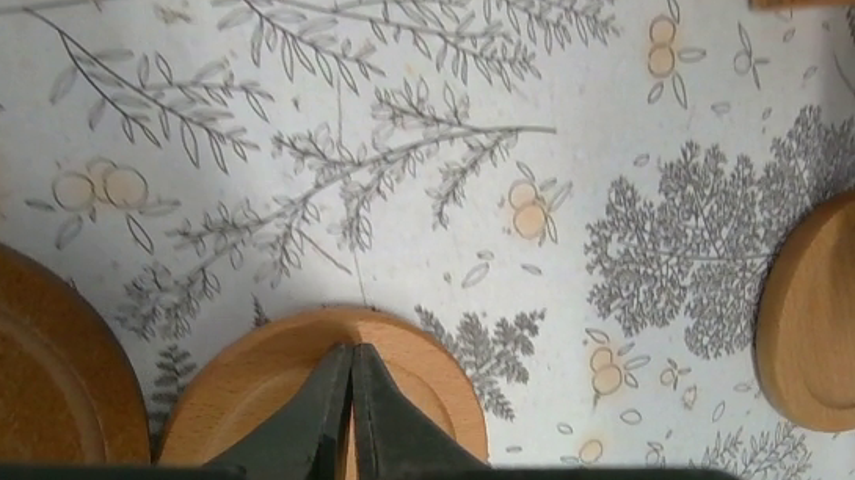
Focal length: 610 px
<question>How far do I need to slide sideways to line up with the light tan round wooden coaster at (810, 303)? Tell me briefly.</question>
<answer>Estimate: 0.154 m to the right.</answer>
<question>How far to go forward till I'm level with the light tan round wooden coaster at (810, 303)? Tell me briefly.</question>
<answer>It's 0.041 m.</answer>
